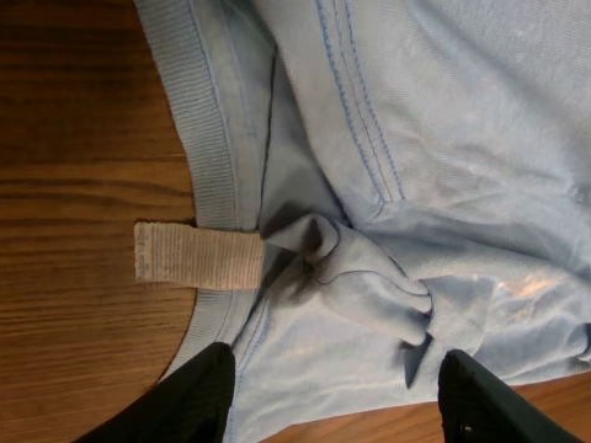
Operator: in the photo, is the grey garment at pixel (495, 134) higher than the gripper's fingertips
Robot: yes
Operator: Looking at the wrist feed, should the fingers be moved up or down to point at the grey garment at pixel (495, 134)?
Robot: up
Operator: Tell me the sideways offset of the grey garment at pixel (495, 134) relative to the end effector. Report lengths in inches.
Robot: right 2.5
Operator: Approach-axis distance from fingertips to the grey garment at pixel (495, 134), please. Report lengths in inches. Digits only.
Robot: 3.7
